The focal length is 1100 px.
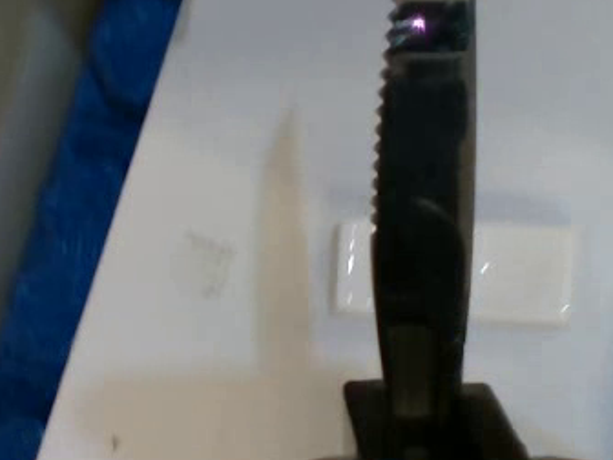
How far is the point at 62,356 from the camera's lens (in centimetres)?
59.1

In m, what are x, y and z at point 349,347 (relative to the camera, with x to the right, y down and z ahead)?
(0.014, 0.039, 0.368)

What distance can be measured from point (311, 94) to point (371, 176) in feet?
0.12

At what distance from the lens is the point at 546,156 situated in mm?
363

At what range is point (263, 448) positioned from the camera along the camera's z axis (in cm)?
37.0

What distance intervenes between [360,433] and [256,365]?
0.687ft

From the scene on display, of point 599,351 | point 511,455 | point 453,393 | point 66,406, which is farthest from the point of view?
point 66,406

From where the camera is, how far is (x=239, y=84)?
0.38 meters

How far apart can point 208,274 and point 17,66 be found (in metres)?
0.25

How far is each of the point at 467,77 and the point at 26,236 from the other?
51.6 cm

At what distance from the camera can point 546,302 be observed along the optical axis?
0.35m

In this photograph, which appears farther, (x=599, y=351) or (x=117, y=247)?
(x=117, y=247)

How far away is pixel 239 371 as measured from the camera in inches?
14.73

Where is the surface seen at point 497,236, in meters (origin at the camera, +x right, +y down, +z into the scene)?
(0.059, 0.002, 0.350)

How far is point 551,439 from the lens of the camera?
0.35 m

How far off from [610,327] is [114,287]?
165 millimetres

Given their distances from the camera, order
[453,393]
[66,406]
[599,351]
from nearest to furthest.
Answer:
1. [453,393]
2. [599,351]
3. [66,406]

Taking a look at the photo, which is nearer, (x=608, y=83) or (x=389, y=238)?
(x=389, y=238)

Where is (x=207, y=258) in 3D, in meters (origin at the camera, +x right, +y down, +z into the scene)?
(-0.034, 0.010, 0.379)

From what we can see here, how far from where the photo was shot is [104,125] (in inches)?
24.04

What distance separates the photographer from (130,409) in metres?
0.38

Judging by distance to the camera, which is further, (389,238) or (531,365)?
(531,365)
